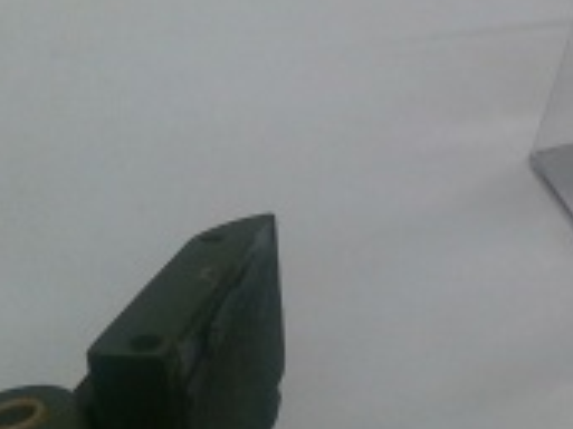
Relative to the camera, the spot at pixel x=537, y=165 sits at a depth of 9.3 inches.
The estimated distance from the spot at pixel x=383, y=129 to the spot at pixel x=323, y=155 is 1.0 inches.
A straight line from the spot at pixel x=343, y=417 to the spot at pixel x=554, y=209 would be 4.0 inches long.
Of the spot at pixel x=343, y=417 and the spot at pixel x=457, y=189, the one farther from the camera is the spot at pixel x=457, y=189.
Straight-line distance, the spot at pixel x=410, y=202 to the spot at pixel x=457, y=189: 0.7 inches.
